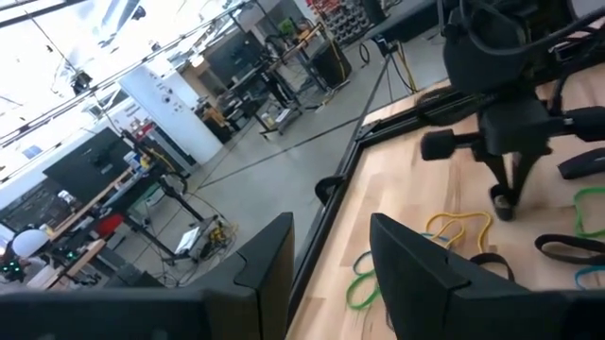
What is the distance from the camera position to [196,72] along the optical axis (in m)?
5.275

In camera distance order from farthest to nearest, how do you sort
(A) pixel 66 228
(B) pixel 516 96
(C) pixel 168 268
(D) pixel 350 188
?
1. (C) pixel 168 268
2. (A) pixel 66 228
3. (D) pixel 350 188
4. (B) pixel 516 96

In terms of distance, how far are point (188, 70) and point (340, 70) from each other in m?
2.639

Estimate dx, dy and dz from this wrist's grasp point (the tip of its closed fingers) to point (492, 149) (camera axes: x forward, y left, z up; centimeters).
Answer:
(19.7, -17.8, 4.2)

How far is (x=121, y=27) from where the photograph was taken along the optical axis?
4490 millimetres

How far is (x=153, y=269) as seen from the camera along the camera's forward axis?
3308 millimetres

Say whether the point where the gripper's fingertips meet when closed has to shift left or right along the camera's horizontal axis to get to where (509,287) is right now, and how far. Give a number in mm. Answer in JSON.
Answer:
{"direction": "right", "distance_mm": 30}

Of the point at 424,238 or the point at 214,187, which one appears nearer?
the point at 424,238

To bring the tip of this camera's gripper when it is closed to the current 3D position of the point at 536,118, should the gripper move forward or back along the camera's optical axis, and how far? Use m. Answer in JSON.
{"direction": "forward", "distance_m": 0.165}

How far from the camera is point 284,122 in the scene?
16.085 ft

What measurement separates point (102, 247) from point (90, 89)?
3082 millimetres

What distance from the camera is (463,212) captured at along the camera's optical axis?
1.374 ft

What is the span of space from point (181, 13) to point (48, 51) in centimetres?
194.3

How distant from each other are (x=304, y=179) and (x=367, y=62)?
2.621 meters

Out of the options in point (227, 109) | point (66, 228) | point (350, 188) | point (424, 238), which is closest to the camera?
point (424, 238)

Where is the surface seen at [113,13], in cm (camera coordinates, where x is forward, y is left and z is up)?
(426.5, 269.6, 224.6)

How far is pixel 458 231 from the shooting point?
400mm

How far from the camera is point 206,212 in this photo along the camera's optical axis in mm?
3774

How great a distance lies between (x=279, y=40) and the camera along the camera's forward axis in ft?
15.250

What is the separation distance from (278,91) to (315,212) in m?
3.094

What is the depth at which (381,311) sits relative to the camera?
1.256 feet

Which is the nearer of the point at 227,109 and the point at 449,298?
the point at 449,298

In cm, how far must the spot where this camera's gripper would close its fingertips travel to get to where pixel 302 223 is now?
245.4

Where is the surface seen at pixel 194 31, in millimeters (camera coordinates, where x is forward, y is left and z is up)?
(5054, 1844, 2350)

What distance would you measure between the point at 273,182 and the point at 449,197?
3.131 meters

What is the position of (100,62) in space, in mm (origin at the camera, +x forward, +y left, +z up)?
(4561, 3081, 1659)
